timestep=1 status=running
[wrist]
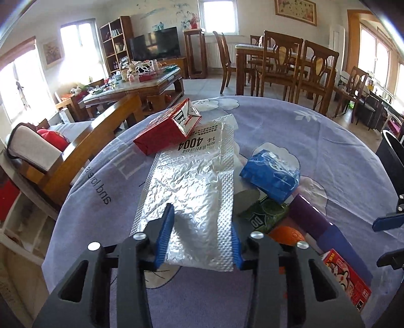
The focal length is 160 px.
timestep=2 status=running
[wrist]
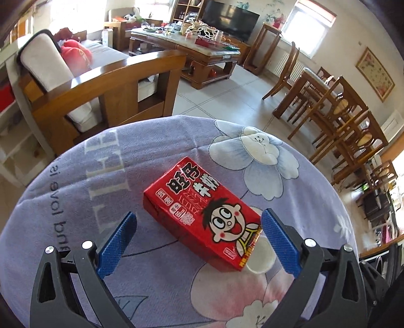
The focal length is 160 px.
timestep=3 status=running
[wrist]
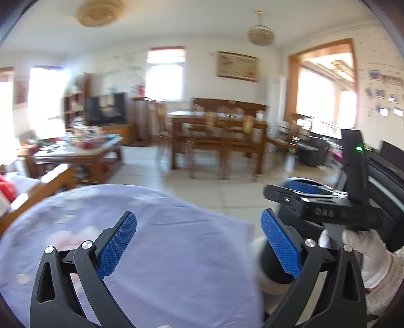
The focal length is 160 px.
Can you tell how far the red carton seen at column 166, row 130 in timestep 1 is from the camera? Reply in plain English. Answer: The red carton seen at column 166, row 130 in timestep 1 appears at a camera distance of 186 mm.
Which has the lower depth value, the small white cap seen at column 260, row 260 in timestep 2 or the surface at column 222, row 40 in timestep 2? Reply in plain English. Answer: The small white cap seen at column 260, row 260 in timestep 2 and the surface at column 222, row 40 in timestep 2 differ in depth, and the closer of them is the small white cap seen at column 260, row 260 in timestep 2.
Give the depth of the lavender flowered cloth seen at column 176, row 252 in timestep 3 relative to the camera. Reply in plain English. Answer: The distance between the lens and the lavender flowered cloth seen at column 176, row 252 in timestep 3 is 203 mm.
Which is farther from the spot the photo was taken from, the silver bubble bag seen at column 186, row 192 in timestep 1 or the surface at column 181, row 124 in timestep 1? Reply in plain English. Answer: Of the silver bubble bag seen at column 186, row 192 in timestep 1 and the surface at column 181, row 124 in timestep 1, the one sitting further away is the surface at column 181, row 124 in timestep 1.
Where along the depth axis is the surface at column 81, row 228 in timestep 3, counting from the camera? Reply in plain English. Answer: By my estimate, the surface at column 81, row 228 in timestep 3 is 214 mm from the camera.
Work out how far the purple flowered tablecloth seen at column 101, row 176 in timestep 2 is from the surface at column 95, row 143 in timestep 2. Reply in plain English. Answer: The distance from the purple flowered tablecloth seen at column 101, row 176 in timestep 2 to the surface at column 95, row 143 in timestep 2 is 38 mm.
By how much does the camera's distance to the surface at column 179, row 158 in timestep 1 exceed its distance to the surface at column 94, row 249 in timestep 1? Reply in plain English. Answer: Relative to the surface at column 94, row 249 in timestep 1, the surface at column 179, row 158 in timestep 1 is further back by 111 mm.
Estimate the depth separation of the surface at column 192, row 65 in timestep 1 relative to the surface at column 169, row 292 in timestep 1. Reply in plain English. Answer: The surface at column 192, row 65 in timestep 1 is more remote from the camera than the surface at column 169, row 292 in timestep 1 by 2647 mm.
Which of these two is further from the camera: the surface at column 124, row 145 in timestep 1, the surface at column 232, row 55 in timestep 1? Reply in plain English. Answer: For the surface at column 124, row 145 in timestep 1 versus the surface at column 232, row 55 in timestep 1, the deeper object is the surface at column 232, row 55 in timestep 1.
